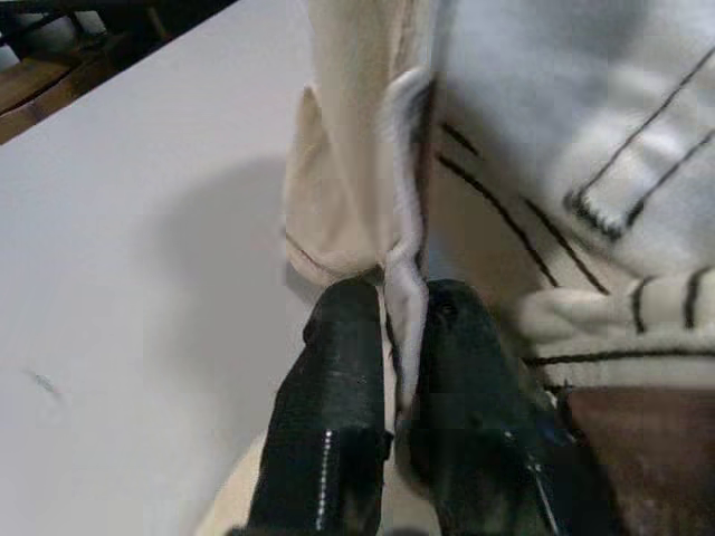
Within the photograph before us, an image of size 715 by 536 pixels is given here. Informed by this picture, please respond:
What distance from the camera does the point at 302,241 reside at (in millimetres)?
195

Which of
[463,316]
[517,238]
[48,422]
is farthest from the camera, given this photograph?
[48,422]

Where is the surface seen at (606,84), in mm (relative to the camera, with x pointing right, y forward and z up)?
(46, 84, 34)

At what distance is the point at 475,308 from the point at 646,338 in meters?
0.032

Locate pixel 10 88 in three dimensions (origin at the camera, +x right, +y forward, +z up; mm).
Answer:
(-734, 928, 370)

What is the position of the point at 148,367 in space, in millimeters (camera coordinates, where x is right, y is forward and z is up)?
(-85, 178, -40)

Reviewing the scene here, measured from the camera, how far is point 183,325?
0.191 meters

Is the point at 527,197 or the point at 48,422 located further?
the point at 48,422

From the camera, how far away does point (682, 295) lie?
2.97 inches

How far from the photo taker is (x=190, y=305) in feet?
0.653

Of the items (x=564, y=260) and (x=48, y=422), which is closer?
(x=564, y=260)

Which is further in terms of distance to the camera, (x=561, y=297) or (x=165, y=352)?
(x=165, y=352)

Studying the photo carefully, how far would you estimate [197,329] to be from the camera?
0.615ft

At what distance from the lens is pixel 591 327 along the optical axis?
89mm

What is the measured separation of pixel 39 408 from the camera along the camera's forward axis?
0.175m

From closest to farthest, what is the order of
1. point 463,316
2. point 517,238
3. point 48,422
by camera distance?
1. point 463,316
2. point 517,238
3. point 48,422

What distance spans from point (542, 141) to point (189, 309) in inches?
6.39

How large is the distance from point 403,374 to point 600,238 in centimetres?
4.8

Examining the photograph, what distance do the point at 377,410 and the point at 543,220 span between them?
5.7 centimetres

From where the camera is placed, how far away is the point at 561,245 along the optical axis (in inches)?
3.68

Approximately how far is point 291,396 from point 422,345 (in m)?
0.022

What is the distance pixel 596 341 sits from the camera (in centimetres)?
8.7
